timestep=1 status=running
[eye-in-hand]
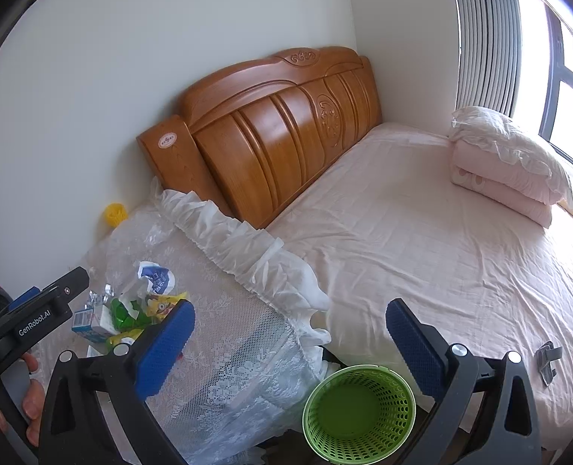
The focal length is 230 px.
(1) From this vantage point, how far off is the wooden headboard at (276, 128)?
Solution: 777mm
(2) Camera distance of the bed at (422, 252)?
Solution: 683mm
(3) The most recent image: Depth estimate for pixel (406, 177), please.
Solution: 961mm
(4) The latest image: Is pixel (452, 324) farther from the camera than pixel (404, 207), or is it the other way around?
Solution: pixel (404, 207)
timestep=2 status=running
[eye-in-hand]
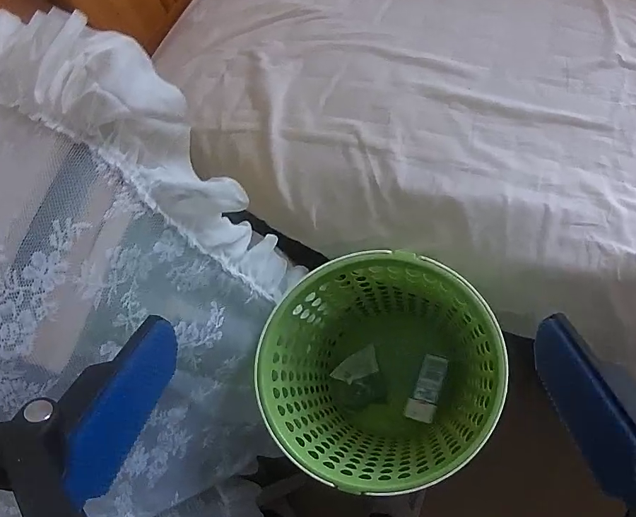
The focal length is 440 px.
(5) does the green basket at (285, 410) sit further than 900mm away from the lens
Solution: no
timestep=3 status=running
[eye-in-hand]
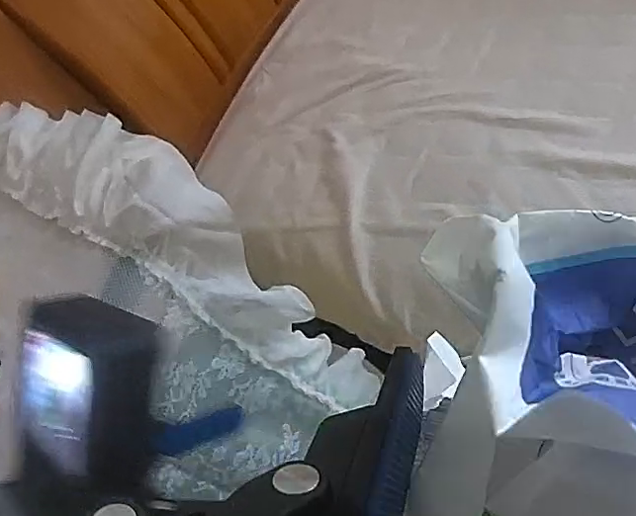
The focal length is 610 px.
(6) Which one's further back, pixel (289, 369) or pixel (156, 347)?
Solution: pixel (289, 369)
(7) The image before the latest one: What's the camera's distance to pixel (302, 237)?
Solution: 593mm
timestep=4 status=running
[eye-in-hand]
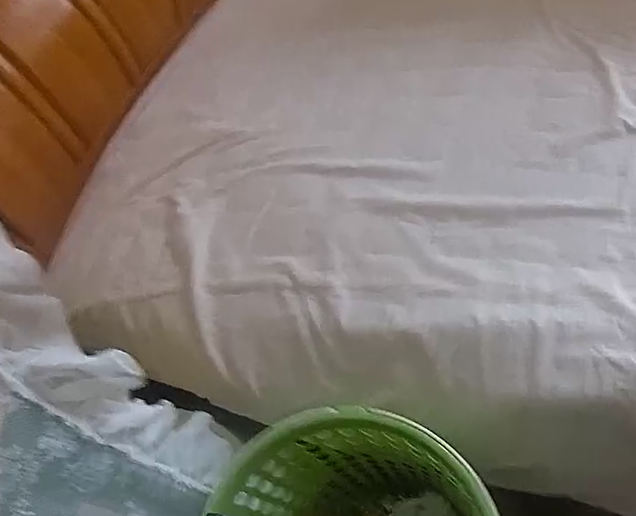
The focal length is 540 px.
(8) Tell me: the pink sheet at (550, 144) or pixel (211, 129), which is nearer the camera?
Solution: the pink sheet at (550, 144)
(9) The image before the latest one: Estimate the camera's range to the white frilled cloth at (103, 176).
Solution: 454mm
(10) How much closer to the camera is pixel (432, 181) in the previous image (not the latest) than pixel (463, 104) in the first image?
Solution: 339mm
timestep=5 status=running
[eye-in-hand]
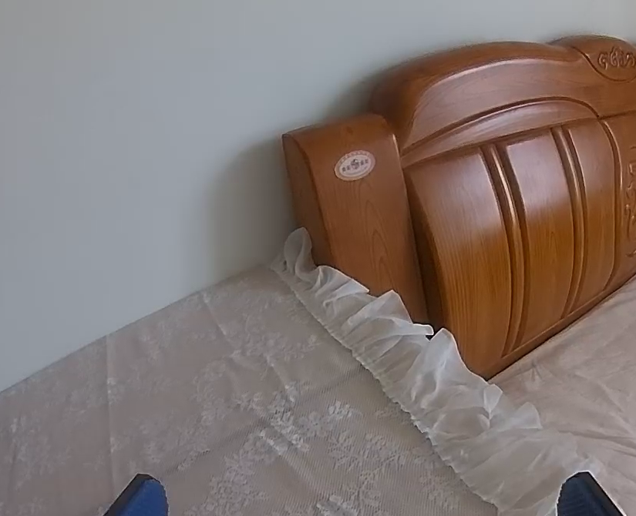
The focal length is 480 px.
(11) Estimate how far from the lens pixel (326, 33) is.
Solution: 642mm
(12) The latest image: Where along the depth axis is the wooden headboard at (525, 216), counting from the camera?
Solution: 743mm
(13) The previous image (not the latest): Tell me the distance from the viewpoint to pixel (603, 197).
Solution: 511mm
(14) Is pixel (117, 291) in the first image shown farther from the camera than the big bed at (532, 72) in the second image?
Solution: no
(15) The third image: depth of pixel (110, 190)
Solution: 442mm
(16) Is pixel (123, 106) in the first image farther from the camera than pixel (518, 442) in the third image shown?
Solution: yes
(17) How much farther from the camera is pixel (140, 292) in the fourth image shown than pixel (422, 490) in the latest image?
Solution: 299mm
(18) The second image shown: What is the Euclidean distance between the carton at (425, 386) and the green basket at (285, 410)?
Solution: 231mm
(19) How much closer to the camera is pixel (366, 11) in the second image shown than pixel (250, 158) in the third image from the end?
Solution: 253mm
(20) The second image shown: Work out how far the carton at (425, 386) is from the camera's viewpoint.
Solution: 613mm
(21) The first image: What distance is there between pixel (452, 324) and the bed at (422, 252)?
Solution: 273mm
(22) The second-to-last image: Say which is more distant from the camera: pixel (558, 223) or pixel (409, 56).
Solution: pixel (409, 56)
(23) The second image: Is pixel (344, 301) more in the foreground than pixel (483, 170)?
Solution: no
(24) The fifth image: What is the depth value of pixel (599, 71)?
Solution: 806mm
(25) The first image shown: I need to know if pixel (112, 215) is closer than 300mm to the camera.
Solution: no
